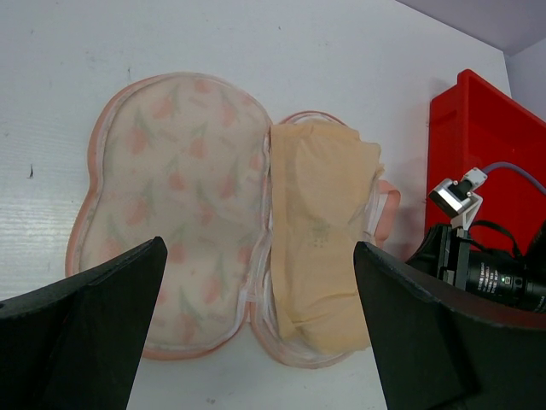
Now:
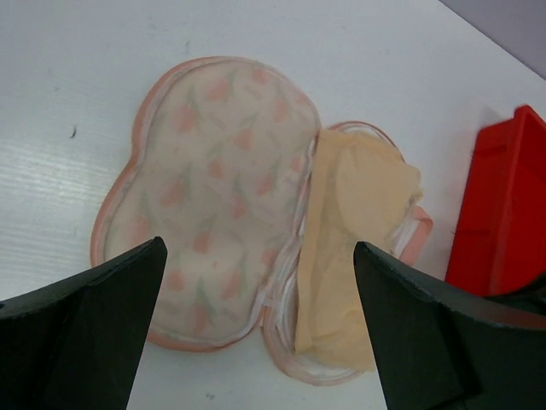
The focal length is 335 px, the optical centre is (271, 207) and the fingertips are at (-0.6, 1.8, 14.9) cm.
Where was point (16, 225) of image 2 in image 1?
out of view
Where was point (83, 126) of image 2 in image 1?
[39, 165]
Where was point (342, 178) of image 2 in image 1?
[301, 168]
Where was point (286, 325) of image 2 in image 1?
[272, 316]
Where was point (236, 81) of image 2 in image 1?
[180, 95]
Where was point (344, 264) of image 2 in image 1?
[313, 248]
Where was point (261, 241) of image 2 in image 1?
[234, 241]
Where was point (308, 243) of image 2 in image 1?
[278, 235]
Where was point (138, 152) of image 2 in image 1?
[97, 180]
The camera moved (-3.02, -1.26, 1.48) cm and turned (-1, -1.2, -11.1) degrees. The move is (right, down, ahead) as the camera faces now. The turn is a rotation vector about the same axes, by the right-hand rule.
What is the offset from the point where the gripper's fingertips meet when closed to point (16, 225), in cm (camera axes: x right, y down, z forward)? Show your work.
Same point in image 1: out of view, so can't triangulate
Depth by eye ≈ 27.0 cm
Right of the camera ≈ -20.9 cm
Down from the camera ≈ 1.5 cm
From the fingertips = (right, down, depth) - fingertips = (-20.9, 1.5, 27.0) - (-0.6, 1.8, 14.9) = (-20.3, -0.3, 12.1) cm
Between the fingers? no
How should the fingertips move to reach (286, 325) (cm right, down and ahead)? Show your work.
Same point in image 1: (272, 316)
Lens distortion: small
Without the rotation = (272, 316) rotated by (1, 1.2, 11.1) degrees = (259, 308)
Parallax in x = 259 - 286 = -27 px
Pixels from centre = 259 - 271 = -12 px
Depth = (focal length × move right - pixels from centre × move ahead) / parallax = (335 × (-3.02) - (-12) × 1.48) / (-27) = (-1011.7 - (-17.76)) / (-27) = -993.94 / (-27) = 36.8 cm
Right of the camera = (x - centre x) × depth / focal length = (286 - 271) × 36.8 / 335 = 1.6 cm
Down from the camera = (y - centre y) × depth / focal length = (325 - 207) × 36.8 / 335 = 13.0 cm
From the fingertips = (right, down, depth) - fingertips = (1.6, 13.0, 36.8) - (-0.6, 1.8, 14.9) = (2.2, 11.2, 21.9) cm
Between the fingers? no
